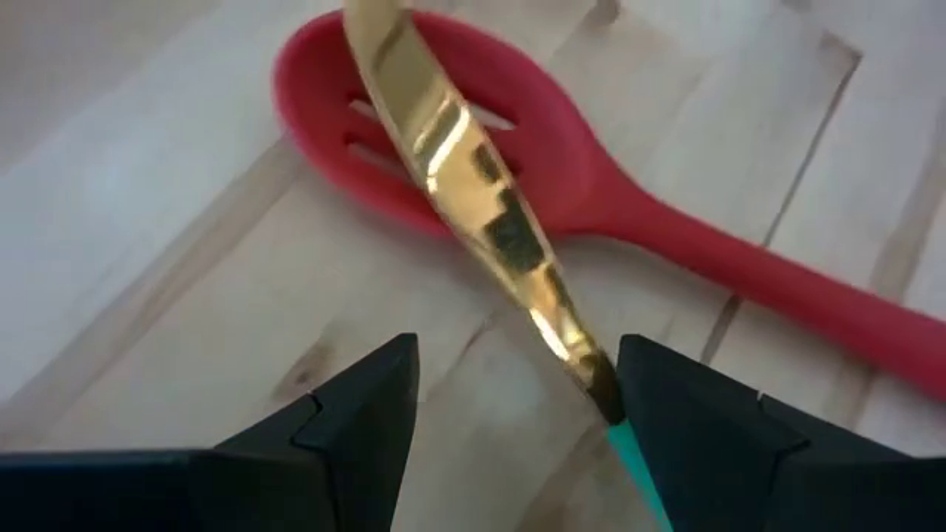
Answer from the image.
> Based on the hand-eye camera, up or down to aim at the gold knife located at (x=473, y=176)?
up
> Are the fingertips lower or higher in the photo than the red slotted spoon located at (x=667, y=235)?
lower
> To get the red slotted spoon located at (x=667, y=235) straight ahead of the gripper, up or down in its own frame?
up
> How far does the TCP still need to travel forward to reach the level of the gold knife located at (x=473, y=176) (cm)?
about 1.4 cm
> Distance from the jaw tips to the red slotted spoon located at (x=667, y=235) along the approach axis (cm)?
about 2.1 cm
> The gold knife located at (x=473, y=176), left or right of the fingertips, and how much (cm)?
1.1 cm to the left
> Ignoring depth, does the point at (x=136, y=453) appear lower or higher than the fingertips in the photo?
lower
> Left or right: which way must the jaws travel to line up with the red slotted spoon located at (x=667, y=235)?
right
